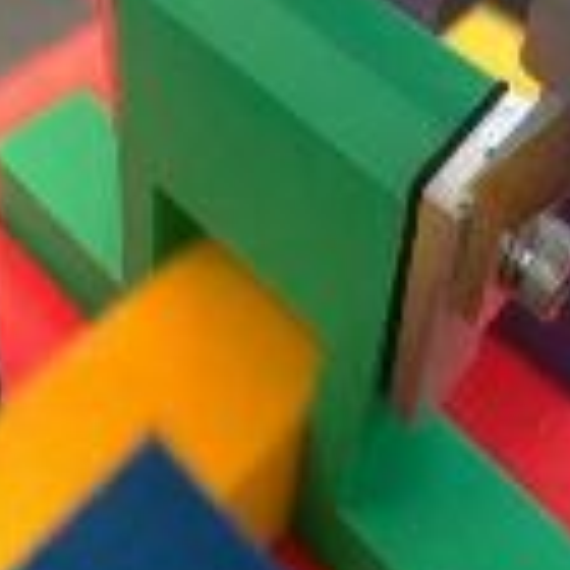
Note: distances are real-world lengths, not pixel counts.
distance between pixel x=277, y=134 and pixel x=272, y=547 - 2.6 in
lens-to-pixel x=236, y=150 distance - 4.9 in
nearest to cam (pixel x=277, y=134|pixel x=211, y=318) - pixel x=277, y=134
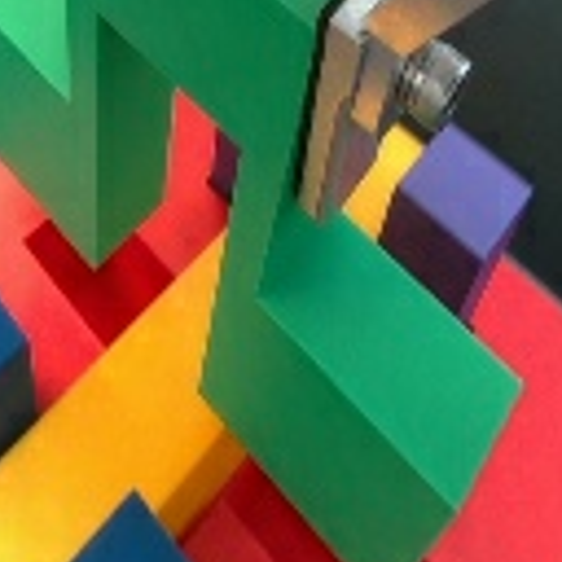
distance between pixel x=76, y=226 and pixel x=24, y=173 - 0.9 in
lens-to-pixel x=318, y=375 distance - 5.7 in
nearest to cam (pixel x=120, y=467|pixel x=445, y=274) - pixel x=120, y=467
